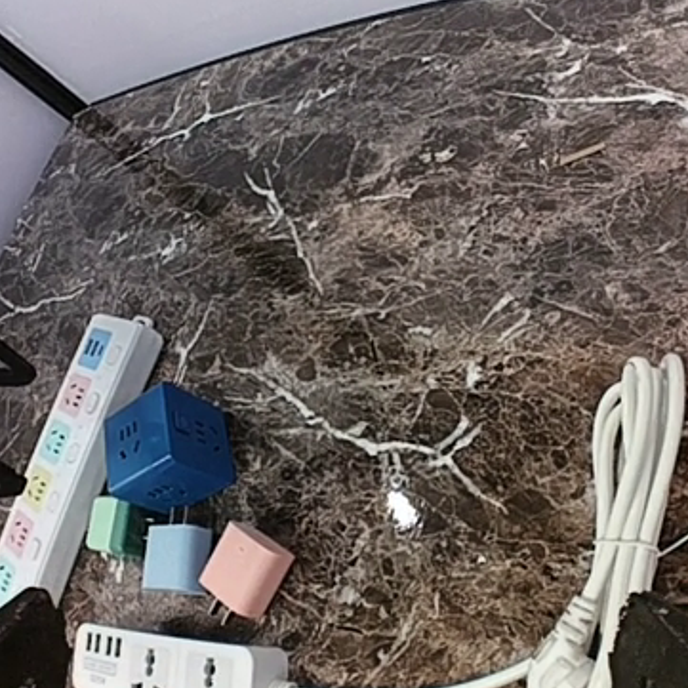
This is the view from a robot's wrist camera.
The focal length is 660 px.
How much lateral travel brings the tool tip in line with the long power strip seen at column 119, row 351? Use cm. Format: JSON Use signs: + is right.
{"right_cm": -17.5}

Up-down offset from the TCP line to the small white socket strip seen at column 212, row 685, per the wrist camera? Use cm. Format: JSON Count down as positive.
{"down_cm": 23.7}

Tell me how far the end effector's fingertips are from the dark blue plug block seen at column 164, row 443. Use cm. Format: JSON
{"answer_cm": 29.9}

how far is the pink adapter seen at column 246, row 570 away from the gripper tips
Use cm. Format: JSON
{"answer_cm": 26.9}

